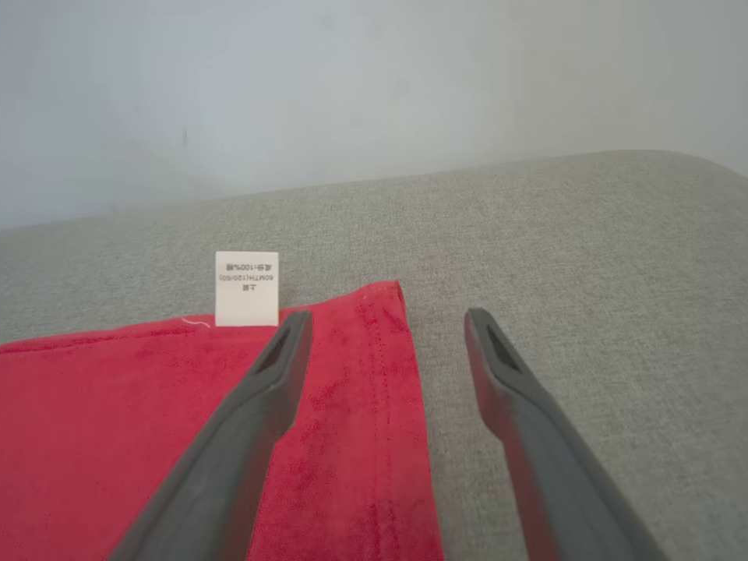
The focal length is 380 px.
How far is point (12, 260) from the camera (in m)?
0.24
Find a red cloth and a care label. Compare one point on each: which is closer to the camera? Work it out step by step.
Red cloth: pixel (51, 423), depth ~ 14.1 cm
Care label: pixel (245, 267), depth ~ 16.2 cm
Compare the depths: 14.1 < 16.2
Closer to the camera: red cloth
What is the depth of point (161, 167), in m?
0.40
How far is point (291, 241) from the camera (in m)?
0.22
